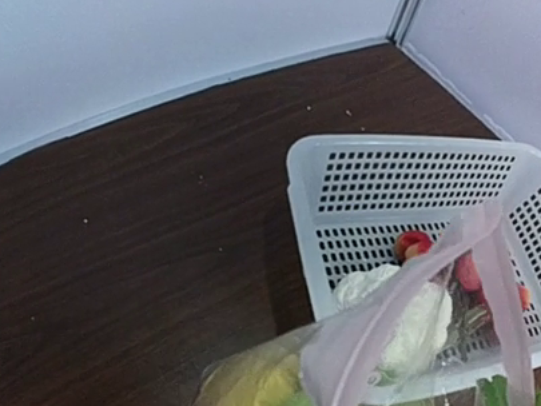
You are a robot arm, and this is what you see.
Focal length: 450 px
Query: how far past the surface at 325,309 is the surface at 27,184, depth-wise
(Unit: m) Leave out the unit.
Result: 0.154
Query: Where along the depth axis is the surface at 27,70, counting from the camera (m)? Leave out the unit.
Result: 0.472
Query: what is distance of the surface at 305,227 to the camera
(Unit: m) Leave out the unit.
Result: 0.376
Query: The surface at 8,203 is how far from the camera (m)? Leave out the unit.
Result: 0.468
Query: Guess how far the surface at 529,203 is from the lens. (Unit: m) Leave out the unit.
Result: 0.504
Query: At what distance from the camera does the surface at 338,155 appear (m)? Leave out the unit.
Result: 0.451
